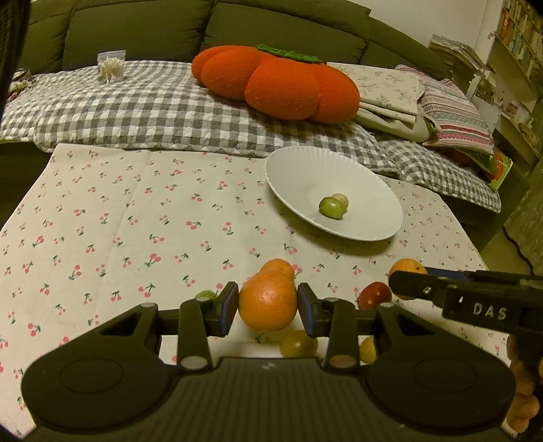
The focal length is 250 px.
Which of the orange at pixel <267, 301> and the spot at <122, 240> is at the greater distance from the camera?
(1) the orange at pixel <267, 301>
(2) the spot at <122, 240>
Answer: 2
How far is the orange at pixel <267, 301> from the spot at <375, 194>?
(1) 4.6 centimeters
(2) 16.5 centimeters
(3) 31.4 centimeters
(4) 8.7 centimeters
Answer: 3
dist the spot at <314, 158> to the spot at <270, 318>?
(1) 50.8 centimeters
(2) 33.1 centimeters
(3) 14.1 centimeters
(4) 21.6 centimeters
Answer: 2
